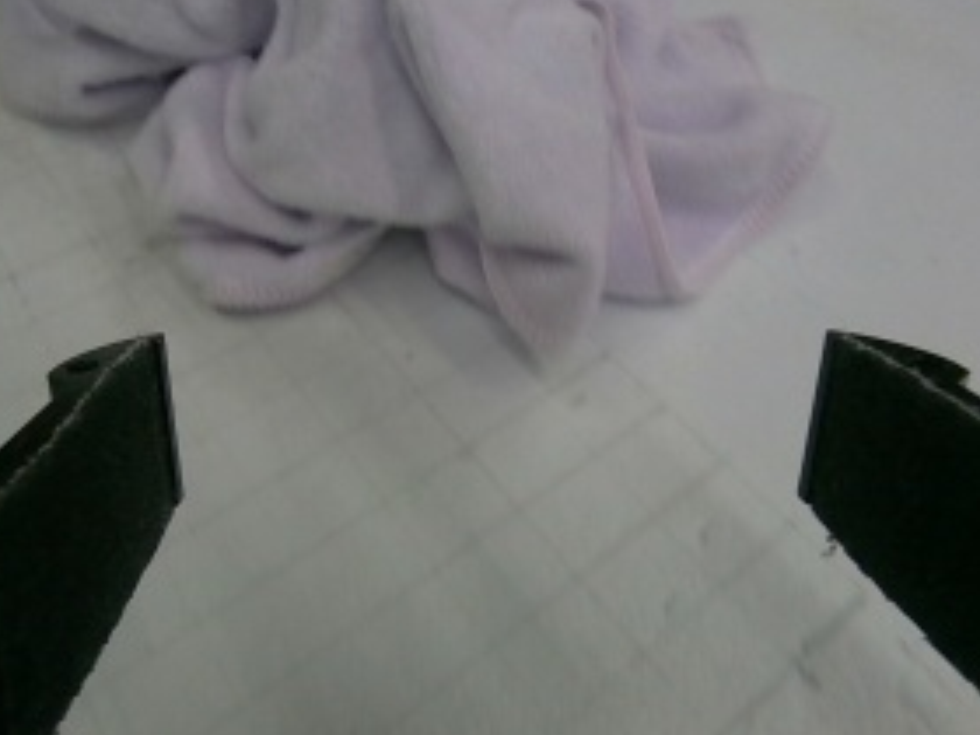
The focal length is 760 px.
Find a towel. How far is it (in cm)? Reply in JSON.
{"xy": [439, 96], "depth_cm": 16.7}
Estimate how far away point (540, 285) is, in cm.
17.9
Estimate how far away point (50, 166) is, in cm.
23.9
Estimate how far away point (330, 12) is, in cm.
17.5
